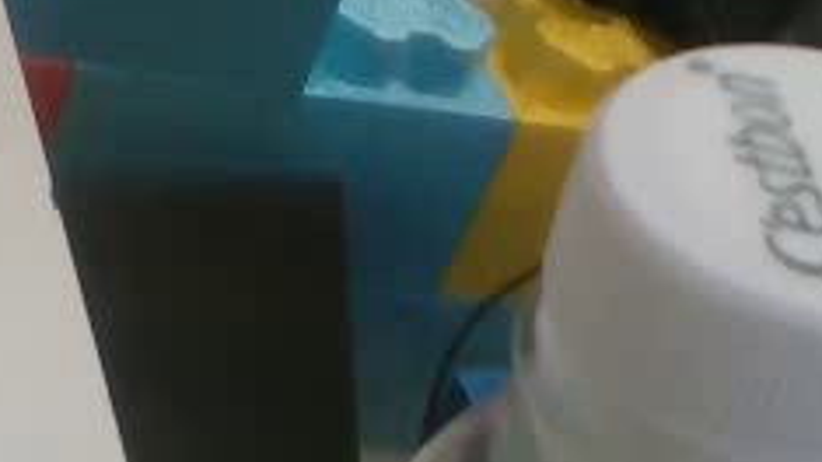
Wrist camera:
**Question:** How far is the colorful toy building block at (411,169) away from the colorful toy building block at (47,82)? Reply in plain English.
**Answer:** roughly 0.260 m

